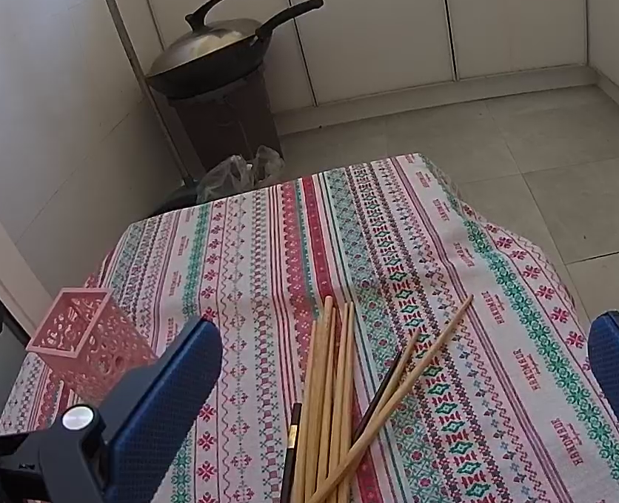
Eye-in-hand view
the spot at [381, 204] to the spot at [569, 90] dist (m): 0.991
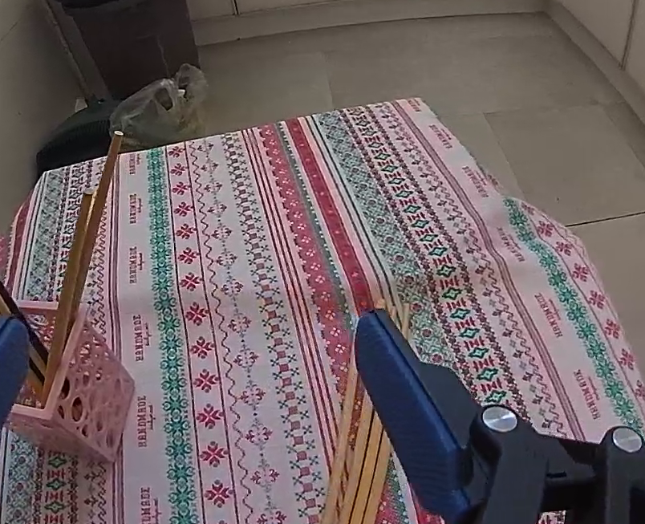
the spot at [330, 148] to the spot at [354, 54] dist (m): 0.697
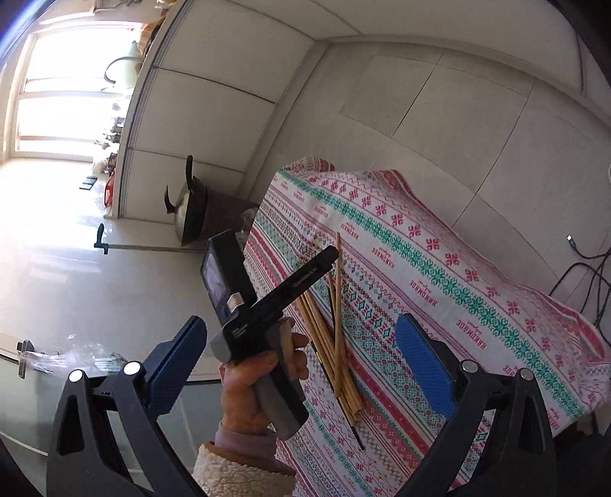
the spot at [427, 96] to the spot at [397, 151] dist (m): 0.193
